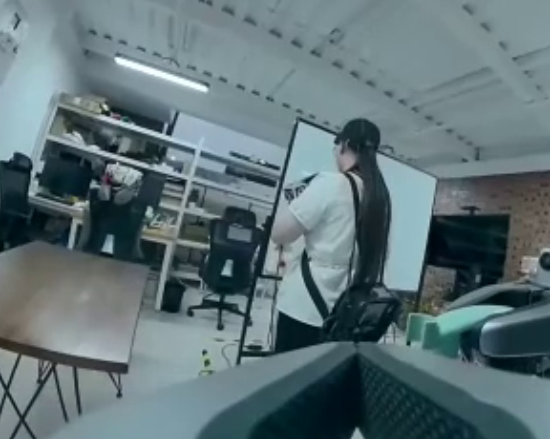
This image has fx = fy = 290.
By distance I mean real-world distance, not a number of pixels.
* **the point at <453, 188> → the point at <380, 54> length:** 2.95 metres.
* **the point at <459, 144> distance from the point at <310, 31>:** 3.13 metres.
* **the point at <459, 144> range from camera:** 4.02 metres.
